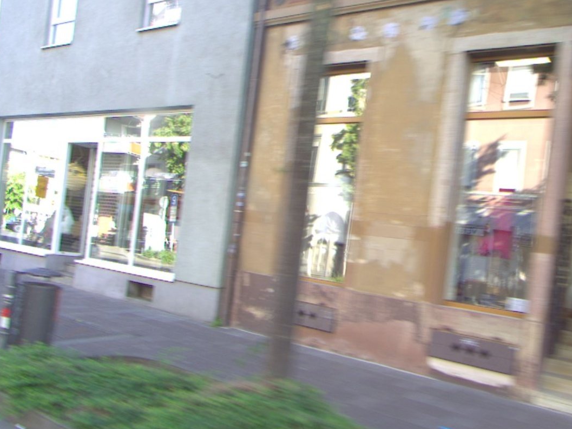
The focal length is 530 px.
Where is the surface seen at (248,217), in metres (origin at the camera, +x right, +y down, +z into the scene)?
(-0.54, 0.05, 8.33)

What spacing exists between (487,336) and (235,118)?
4956 millimetres

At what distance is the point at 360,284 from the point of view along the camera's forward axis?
6.85 m

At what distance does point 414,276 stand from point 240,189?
10.3ft

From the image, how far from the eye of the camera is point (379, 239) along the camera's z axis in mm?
6757

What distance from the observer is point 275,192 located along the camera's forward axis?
8030 mm

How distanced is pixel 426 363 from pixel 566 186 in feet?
8.31

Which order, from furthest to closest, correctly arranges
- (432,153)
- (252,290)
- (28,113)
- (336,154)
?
(28,113) > (336,154) > (252,290) > (432,153)

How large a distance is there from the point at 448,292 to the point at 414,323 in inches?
23.5

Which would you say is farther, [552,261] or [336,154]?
[336,154]

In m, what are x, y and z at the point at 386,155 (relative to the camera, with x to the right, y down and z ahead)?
(1.29, -0.73, 6.83)

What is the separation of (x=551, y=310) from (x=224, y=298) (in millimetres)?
4871

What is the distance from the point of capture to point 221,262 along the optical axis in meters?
8.42

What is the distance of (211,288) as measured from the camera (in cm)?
851

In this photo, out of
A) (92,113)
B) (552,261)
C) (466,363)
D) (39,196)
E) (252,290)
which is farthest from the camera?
(39,196)

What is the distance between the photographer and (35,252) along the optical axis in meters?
12.1

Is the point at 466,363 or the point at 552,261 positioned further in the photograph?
the point at 466,363

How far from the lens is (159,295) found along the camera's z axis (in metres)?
9.28

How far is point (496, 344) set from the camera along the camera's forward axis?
18.0ft

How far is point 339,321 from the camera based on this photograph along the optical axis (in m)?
6.96

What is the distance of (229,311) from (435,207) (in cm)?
359

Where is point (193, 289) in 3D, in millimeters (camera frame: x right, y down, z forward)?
(-1433, 1148, 8773)

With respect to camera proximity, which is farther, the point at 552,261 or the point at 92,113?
the point at 92,113
